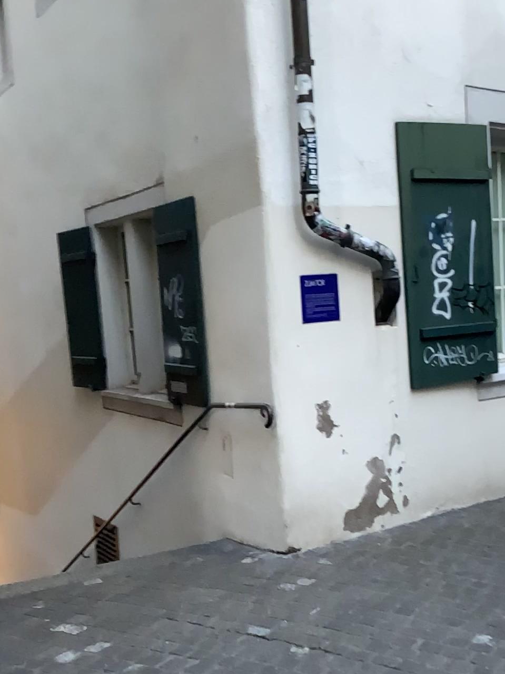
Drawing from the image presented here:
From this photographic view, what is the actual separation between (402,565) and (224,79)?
9.69ft

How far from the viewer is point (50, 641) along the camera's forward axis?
12.3 feet

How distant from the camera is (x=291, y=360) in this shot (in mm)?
4810

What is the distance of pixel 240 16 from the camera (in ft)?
15.6

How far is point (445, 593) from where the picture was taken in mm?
3954

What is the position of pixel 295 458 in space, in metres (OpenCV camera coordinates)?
(0.25, 0.70, 4.80)

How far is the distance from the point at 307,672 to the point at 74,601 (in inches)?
61.9

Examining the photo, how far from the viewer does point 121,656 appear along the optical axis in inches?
137

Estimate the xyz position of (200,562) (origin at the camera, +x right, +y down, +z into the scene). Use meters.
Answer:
(-0.29, 1.28, 4.76)

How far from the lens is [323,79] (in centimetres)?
480

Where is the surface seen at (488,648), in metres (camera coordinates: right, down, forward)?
(0.96, 1.26, 3.30)

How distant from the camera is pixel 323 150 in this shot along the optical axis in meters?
4.81

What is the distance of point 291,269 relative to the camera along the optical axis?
4.82 m

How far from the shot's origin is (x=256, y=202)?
190 inches
